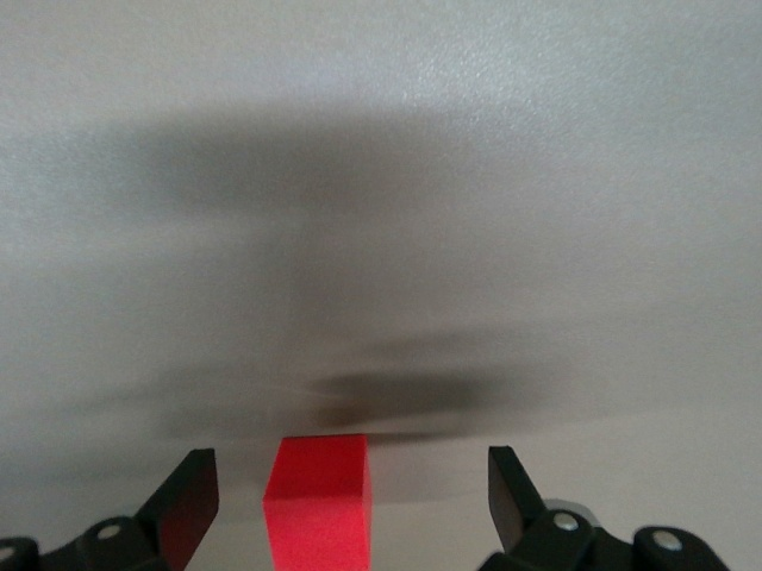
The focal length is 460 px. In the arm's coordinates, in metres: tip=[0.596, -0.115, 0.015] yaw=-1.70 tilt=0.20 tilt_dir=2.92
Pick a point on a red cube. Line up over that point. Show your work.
Red cube: pixel (316, 504)
Spot straight below the gripper: (357, 419)
Error right in the image: about -0.012 m
Error up in the image: about -0.013 m
Image right, in the arm's axes = (cos(yaw), sin(yaw)) = (cos(-1.70), sin(-1.70)) = (-0.129, -0.992)
Image up, in the arm's axes = (-sin(yaw), cos(yaw)) = (0.992, -0.129)
Move = error right * image right + error up * image up = -0.012 * (-0.129, -0.992) + (-0.013) * (0.992, -0.129) = (-0.011, 0.014) m
Target = tip + move = (0.596, -0.115) + (-0.011, 0.014) = (0.585, -0.101) m
Distance to move = sqrt((-0.011)^2 + 0.014^2) = 0.018 m
Lined up already (within 0.02 m)? 0.018 < 0.02, so yes
